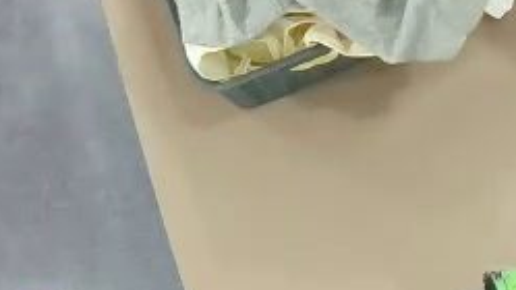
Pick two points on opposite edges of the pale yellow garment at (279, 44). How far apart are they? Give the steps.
True size ≈ 11.0 cm
Edges: (190, 61), (341, 33)
Size in the image = sqrt((341 - 190)^2 + (61 - 33)^2) = 154 px
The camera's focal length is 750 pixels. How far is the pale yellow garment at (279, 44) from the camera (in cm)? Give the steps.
Depth = focal length * true size / size in the image = 750 * 11.0 / 154 = 53.6 cm
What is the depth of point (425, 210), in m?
0.63
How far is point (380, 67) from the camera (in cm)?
66.7
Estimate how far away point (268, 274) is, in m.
0.64
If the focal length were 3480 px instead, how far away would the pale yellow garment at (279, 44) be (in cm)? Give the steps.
Depth = focal length * true size / size in the image = 3480 * 11.0 / 154 = 248.6 cm
